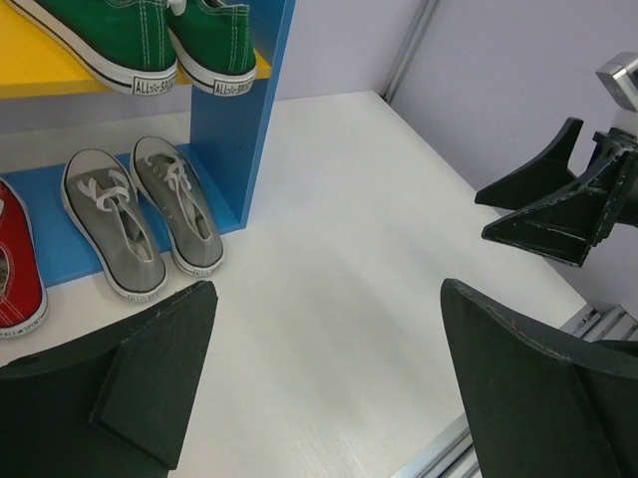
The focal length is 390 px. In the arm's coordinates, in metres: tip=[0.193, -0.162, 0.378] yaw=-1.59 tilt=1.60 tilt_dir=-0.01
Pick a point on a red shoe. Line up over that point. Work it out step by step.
Red shoe: at (23, 293)
Where the gripper would land: (233, 475)
Error right in the image: about -0.247 m
Error up in the image: about 0.137 m
Image right, in the arm's axes = (cos(yaw), sin(yaw)) = (cos(-1.59), sin(-1.59)) = (-0.019, -1.000)
Image up, in the arm's axes = (-sin(yaw), cos(yaw)) = (1.000, -0.019)
Move = error right * image right + error up * image up = -0.247 * (-0.019, -1.000) + 0.137 * (1.000, -0.019) = (0.142, 0.244) m
New position = tip + move = (0.193, -0.162) + (0.142, 0.244) = (0.335, 0.082) m
Length of the move = sqrt(0.142^2 + 0.244^2) = 0.282 m
Lined up already (within 0.02 m)? 0.282 >= 0.02, so no
